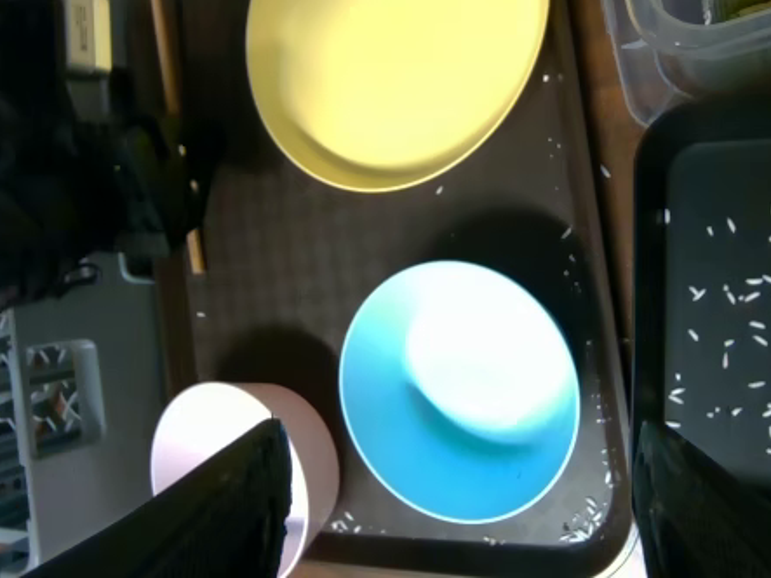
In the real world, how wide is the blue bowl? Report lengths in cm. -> 11.6 cm.
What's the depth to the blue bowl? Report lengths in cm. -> 29.9 cm.
